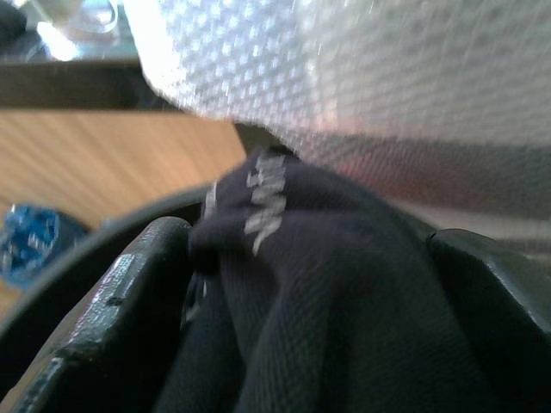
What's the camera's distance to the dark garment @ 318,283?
2.5 inches.
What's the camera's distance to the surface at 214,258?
3.2 inches.
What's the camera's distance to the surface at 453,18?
4.8 inches.
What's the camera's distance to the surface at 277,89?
6.8 inches.
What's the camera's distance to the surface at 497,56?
5.1 inches.
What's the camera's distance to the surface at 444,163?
8.0 inches.
